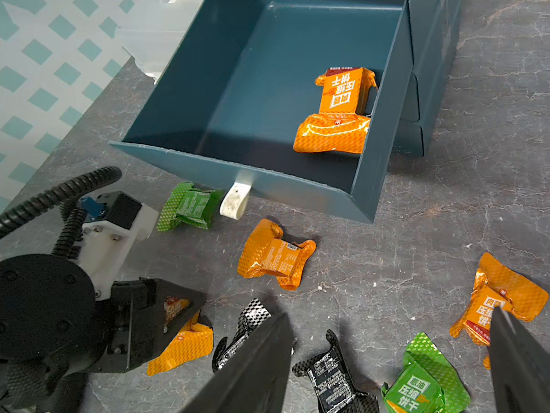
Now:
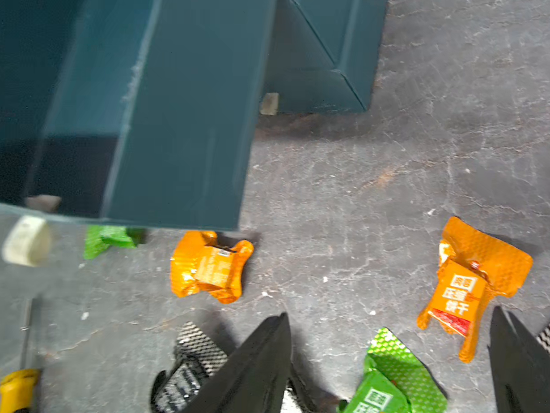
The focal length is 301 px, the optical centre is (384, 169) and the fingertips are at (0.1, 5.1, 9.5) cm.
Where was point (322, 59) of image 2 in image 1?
[413, 114]
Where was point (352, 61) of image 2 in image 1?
[427, 118]
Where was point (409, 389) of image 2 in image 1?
[442, 382]
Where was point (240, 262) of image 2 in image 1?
[304, 257]
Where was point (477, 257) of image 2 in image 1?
[505, 287]
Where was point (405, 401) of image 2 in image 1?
[440, 390]
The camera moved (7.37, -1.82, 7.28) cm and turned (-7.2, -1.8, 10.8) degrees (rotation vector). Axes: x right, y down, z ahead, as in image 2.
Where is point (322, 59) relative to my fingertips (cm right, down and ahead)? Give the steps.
Match in image 1: (413, 114)
Lens distortion: small
Corrected for the turn = (413, 114) rotated by (7.2, 1.8, -10.8) degrees = (409, 68)
Shift in x = 409 - 322 = 87 px
Pixels from centre = 409 - 384 = 25 px
Depth = (focal length * move right - pixels from centre * move ahead) / shift = (301 * 7.37 - 25 * 7.28) / 87 = (2218.37 - 182) / 87 = 2036.37 / 87 = 23.4 cm
Right of the camera ~ -4.8 cm
Down from the camera ~ -8.0 cm
From the fingertips = (right, down, depth) - fingertips = (-4.8, -8.0, 23.4) - (0.1, 5.1, 9.5) = (-4.9, -13.1, 13.9) cm
Would the fingertips close on that exact spot? no
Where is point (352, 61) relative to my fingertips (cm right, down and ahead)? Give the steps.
Match in image 1: (427, 118)
Lens distortion: small
Corrected for the turn = (427, 118) rotated by (7.2, 1.8, -10.8) degrees = (424, 69)
Shift in x = 424 - 352 = 72 px
Pixels from centre = 424 - 384 = 40 px
Depth = (focal length * move right - pixels from centre * move ahead) / shift = (301 * 7.37 - 40 * 7.28) / 72 = (2218.37 - 291.2) / 72 = 1927.17 / 72 = 26.8 cm
Right of the camera ~ -2.9 cm
Down from the camera ~ -9.0 cm
From the fingertips = (right, down, depth) - fingertips = (-2.9, -9.0, 26.8) - (0.1, 5.1, 9.5) = (-3.0, -14.1, 17.3) cm
Would the fingertips close on that exact spot? no
